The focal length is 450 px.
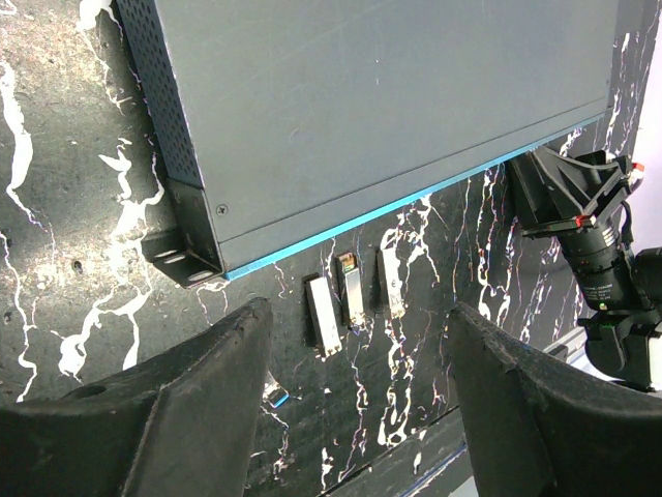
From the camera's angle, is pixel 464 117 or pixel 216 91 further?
pixel 464 117

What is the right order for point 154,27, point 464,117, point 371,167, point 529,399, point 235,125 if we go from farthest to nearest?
point 464,117 → point 371,167 → point 235,125 → point 154,27 → point 529,399

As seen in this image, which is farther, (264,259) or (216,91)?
(264,259)

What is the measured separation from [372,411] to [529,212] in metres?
0.247

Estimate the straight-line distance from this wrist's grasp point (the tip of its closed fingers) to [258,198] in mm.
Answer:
92

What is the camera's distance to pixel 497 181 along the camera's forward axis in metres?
0.424

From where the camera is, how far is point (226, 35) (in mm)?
189

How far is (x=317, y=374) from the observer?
1.091 feet

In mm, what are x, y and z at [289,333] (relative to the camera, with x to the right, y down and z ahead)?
(-28, 58, 306)

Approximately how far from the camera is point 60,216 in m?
0.208

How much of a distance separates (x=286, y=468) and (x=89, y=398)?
301mm

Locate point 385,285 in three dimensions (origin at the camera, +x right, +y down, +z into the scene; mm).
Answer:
(43, 29, 349)

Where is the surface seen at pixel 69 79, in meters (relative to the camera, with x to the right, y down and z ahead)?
(-0.110, -0.072, 0.197)

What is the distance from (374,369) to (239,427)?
0.897 feet

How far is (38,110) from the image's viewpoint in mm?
193

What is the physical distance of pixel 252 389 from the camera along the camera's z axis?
0.126 m

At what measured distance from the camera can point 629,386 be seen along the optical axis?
45.4 centimetres

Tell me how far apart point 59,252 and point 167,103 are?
0.084 metres

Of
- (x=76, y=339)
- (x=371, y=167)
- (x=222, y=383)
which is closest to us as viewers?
(x=222, y=383)

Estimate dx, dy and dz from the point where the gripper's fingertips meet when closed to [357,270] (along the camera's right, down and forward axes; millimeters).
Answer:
(11, -3, 176)

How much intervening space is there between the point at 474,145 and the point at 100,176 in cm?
23.7

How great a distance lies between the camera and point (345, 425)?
1.202 feet

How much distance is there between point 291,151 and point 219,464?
0.156 m

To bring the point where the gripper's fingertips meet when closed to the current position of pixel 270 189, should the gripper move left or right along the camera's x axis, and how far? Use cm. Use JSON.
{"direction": "left", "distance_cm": 3.8}

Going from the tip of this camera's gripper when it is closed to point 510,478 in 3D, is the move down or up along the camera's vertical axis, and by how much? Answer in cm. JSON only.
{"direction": "down", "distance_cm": 2.5}

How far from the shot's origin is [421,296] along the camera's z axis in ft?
1.282

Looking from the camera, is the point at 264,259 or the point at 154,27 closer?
the point at 154,27
